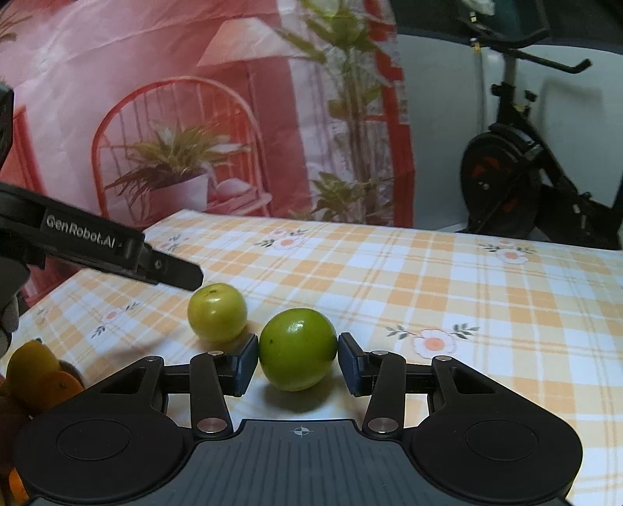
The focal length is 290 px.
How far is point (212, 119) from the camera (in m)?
0.577
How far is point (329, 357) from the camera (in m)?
0.135
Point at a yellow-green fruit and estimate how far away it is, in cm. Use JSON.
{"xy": [217, 311], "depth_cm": 19.7}
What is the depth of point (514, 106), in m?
0.712
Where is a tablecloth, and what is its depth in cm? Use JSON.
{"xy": [428, 280], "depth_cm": 24.1}
